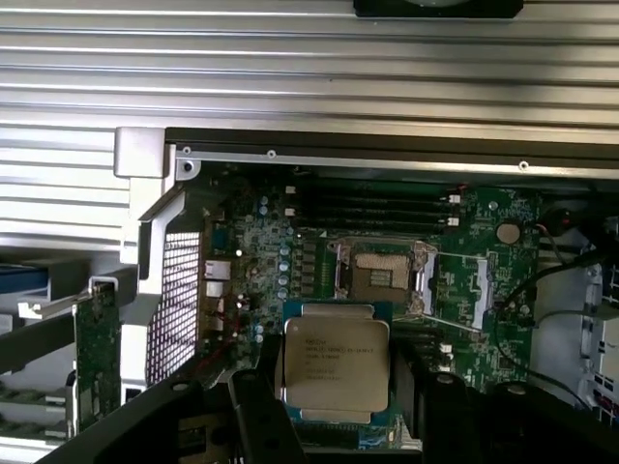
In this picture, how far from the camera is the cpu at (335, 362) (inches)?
About 5.5 inches.
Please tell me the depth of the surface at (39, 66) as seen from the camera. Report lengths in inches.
About 16.1 inches.
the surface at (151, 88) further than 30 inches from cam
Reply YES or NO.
NO.
